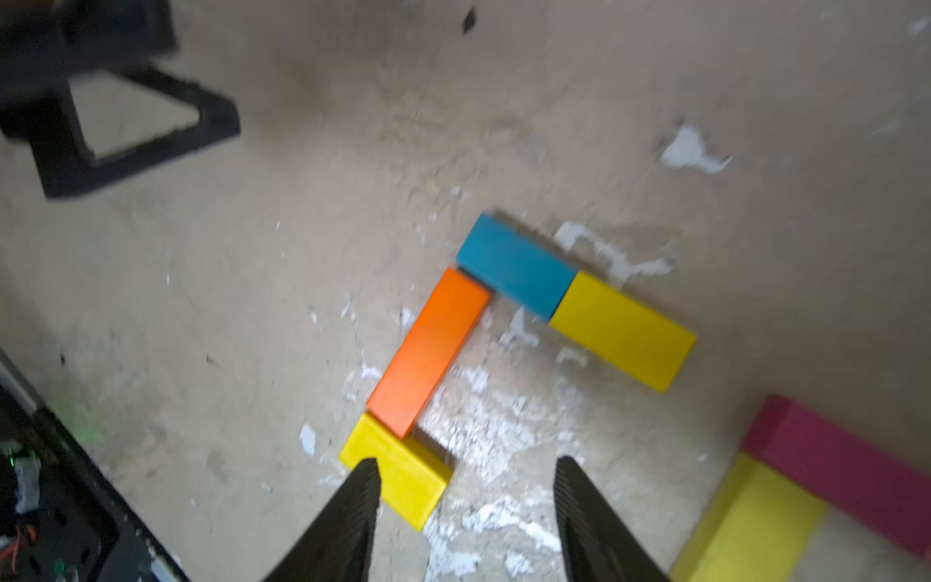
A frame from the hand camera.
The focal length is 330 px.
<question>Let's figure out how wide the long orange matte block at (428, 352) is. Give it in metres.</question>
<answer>roughly 0.03 metres</answer>
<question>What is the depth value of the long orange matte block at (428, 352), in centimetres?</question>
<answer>Looks like 18 centimetres.</answer>
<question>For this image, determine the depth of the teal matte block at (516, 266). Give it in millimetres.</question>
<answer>About 175 millimetres.</answer>
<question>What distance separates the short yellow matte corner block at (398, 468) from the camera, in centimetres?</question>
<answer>Depth: 18 centimetres.</answer>
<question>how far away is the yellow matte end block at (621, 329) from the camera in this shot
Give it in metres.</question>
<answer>Around 0.16 metres.</answer>
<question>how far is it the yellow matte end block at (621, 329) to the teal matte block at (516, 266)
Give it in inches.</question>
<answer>Just about 2 inches.</answer>
